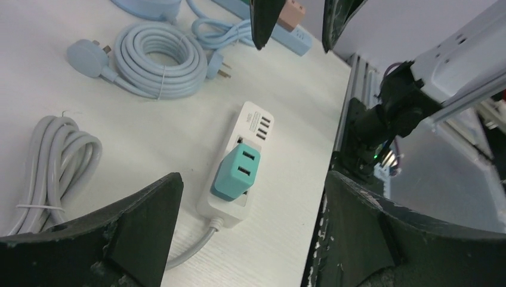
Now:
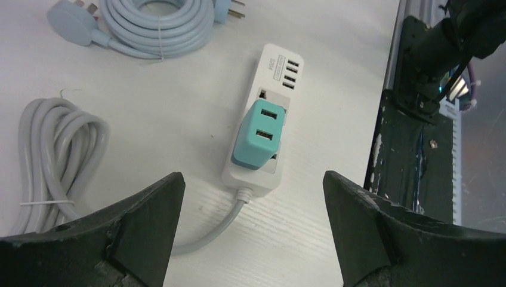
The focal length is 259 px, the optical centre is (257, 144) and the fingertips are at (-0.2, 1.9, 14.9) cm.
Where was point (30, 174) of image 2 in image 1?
[33, 179]
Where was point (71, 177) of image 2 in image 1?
[64, 188]
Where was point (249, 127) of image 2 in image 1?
[233, 163]
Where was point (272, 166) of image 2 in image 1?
[243, 200]
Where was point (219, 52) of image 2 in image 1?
[205, 101]
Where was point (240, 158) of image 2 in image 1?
[219, 189]
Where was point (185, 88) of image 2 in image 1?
[174, 126]
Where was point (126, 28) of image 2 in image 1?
[134, 70]
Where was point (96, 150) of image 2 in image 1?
[91, 166]
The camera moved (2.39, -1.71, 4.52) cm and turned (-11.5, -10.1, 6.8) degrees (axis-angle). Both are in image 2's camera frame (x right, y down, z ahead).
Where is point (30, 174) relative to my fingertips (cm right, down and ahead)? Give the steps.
Match in image 1: (33, 179)
Lens distortion: small
With the camera's turn undone = (33, 179) rotated by (11.5, 10.1, -6.8) degrees = (107, 146)
Shift in x = 107 - 30 = 77 px
Pixels from centre = 107 - 257 = -150 px
Depth = (focal length * move right - pixels from centre * move ahead) / shift = (259 * 2.39 - (-150) * 4.52) / 77 = (619.01 - (-678)) / 77 = 1297.01 / 77 = 16.8 cm
Right of the camera ~ -14.9 cm
Down from the camera ~ 2.0 cm
From the fingertips = (right, down, depth) - fingertips = (-14.9, 2.0, 16.8) - (-0.2, 1.9, 14.9) = (-14.7, 0.1, 1.9) cm
Between the fingers? no
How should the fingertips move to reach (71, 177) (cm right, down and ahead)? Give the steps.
Match in image 1: (64, 188)
Lens distortion: small
With the camera's turn undone = (64, 188) rotated by (11.5, 10.1, -6.8) degrees = (133, 151)
Shift in x = 133 - 71 = 62 px
Pixels from centre = 133 - 257 = -124 px
Depth = (focal length * move right - pixels from centre * move ahead) / shift = (259 * 2.39 - (-124) * 4.52) / 62 = (619.01 - (-560.48)) / 62 = 1179.49 / 62 = 19.0 cm
Right of the camera ~ -13.8 cm
Down from the camera ~ 2.5 cm
From the fingertips = (right, down, depth) - fingertips = (-13.8, 2.5, 19.0) - (-0.2, 1.9, 14.9) = (-13.6, 0.6, 4.1) cm
Between the fingers? no
